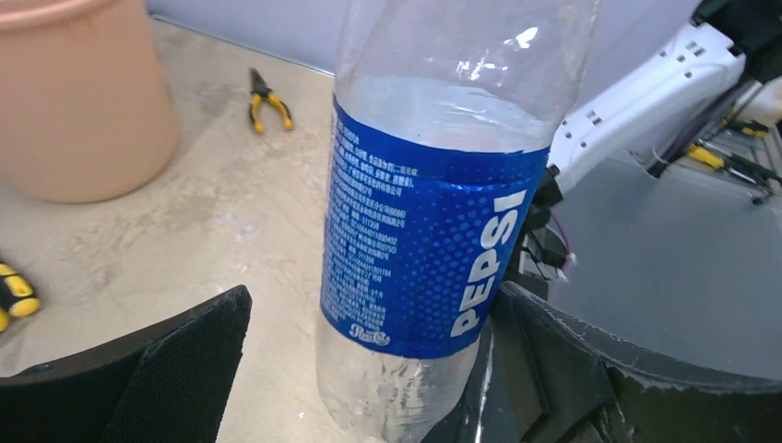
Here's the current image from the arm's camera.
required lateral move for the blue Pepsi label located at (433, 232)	right
